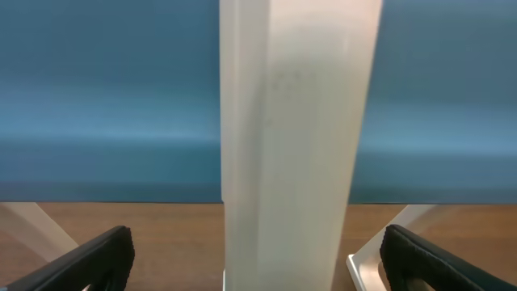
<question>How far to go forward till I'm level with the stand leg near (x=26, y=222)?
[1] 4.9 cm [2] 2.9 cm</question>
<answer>[1] 4.9 cm</answer>
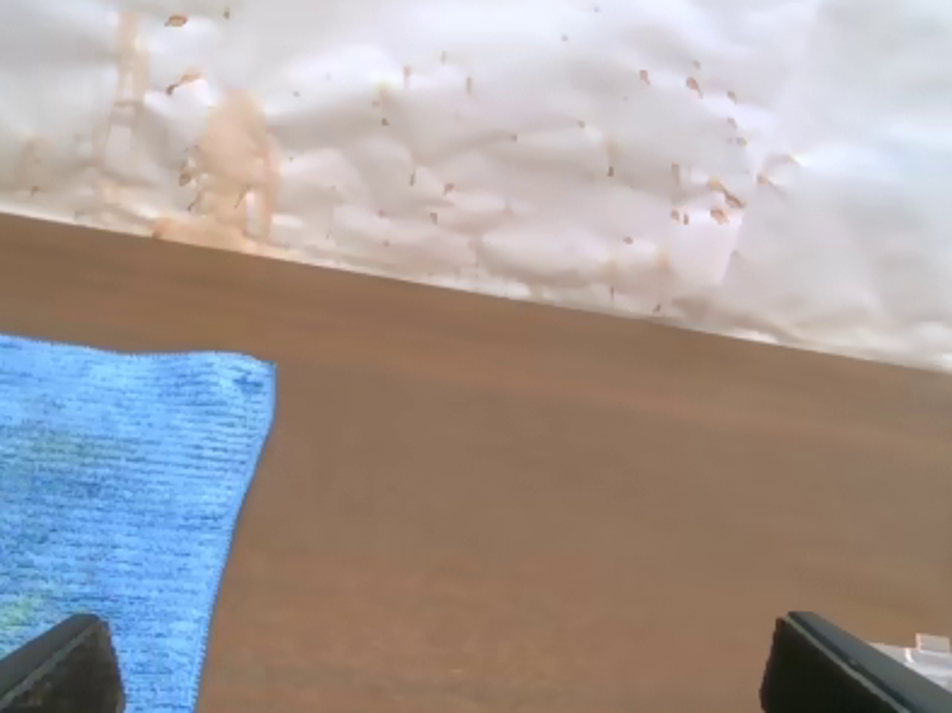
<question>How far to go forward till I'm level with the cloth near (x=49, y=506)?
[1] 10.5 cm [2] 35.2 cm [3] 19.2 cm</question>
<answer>[3] 19.2 cm</answer>
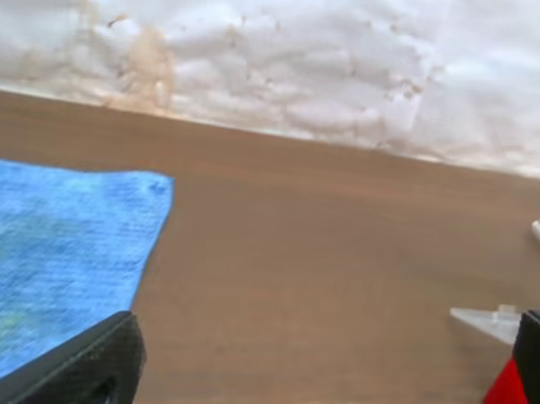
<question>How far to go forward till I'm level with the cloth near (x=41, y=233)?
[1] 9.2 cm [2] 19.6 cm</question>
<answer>[2] 19.6 cm</answer>
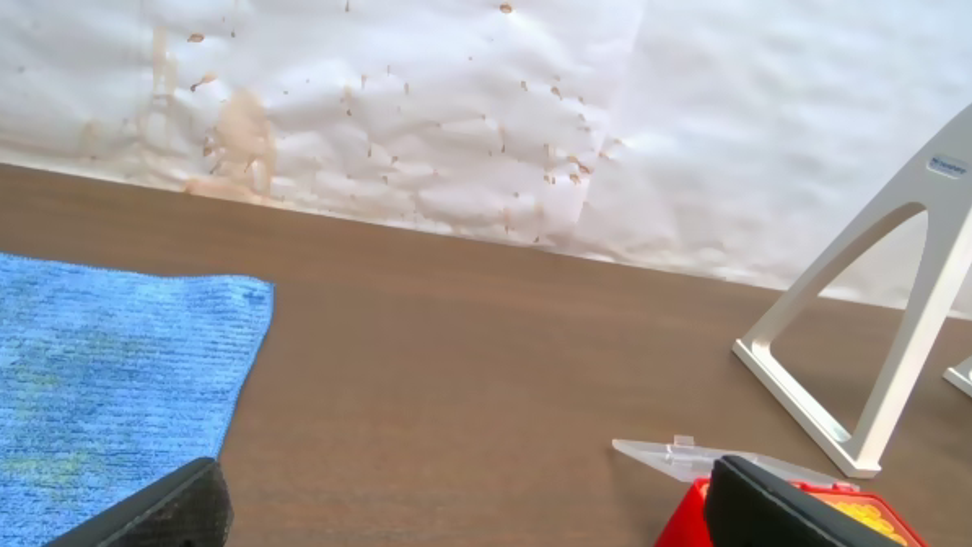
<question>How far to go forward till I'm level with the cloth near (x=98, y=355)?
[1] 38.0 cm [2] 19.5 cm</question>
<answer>[2] 19.5 cm</answer>
